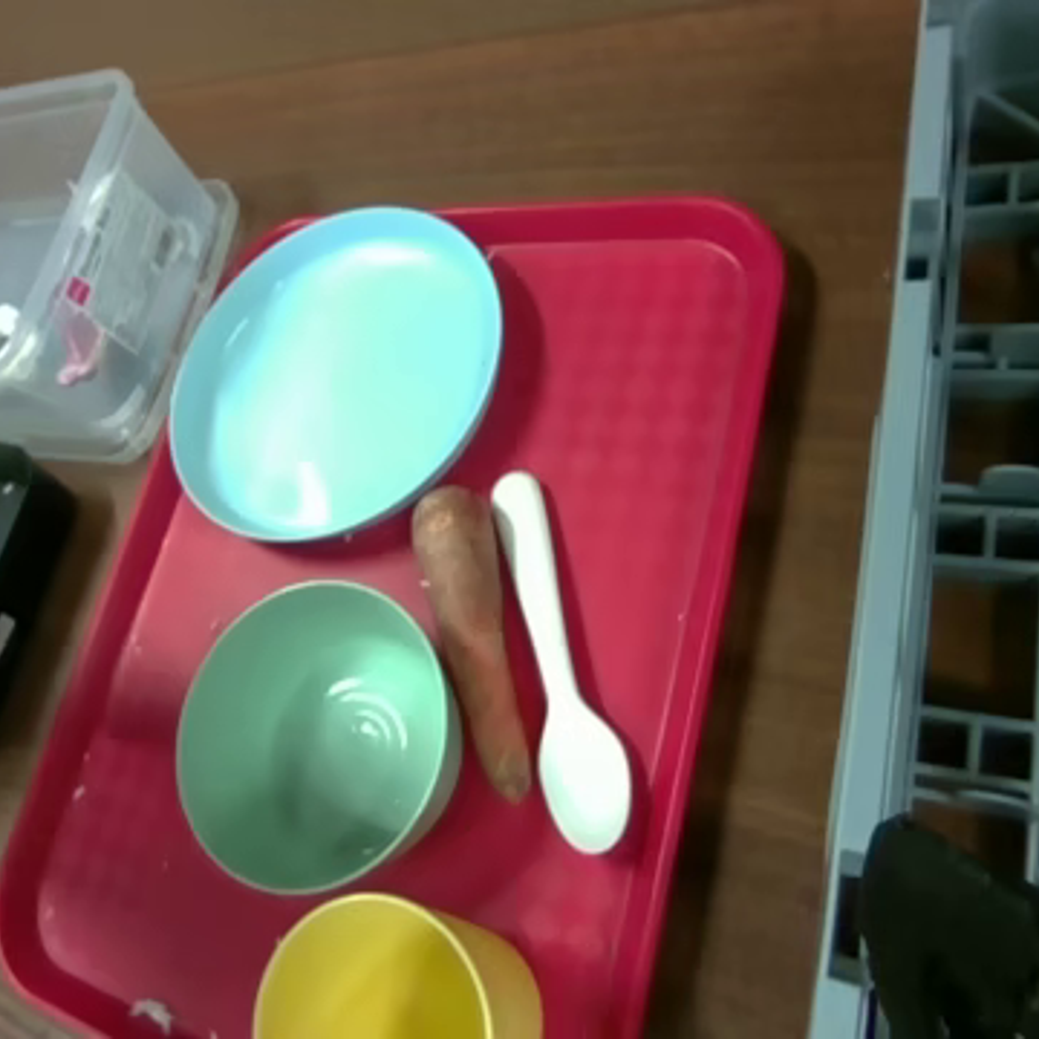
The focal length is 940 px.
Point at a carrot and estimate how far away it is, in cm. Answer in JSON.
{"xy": [454, 523], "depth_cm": 38.1}
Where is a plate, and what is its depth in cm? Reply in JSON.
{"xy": [344, 350], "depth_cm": 48.0}
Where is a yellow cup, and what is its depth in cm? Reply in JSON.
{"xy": [388, 971], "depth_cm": 32.4}
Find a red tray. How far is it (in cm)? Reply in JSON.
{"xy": [639, 278], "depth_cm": 42.3}
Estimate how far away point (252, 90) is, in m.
0.609
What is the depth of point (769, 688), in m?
0.338
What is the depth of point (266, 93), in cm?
60.1
